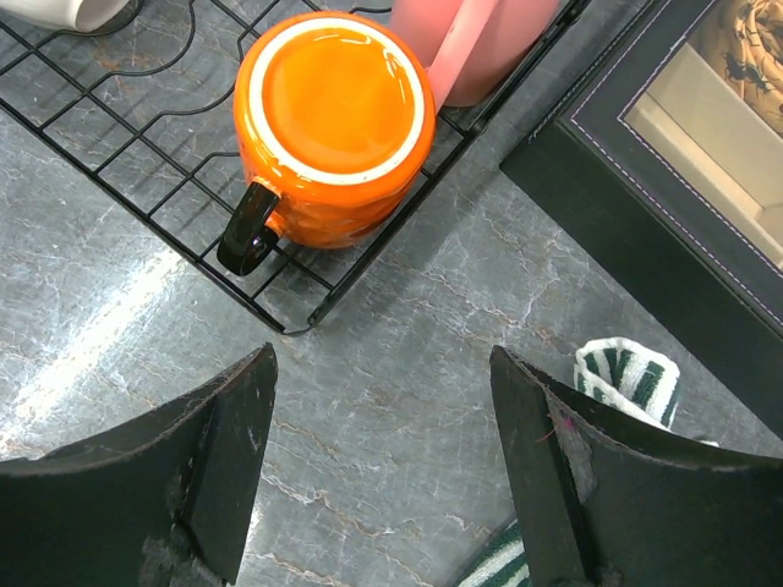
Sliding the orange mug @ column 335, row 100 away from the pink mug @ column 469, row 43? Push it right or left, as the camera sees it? left
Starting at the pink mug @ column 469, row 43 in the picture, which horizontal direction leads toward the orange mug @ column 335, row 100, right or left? left
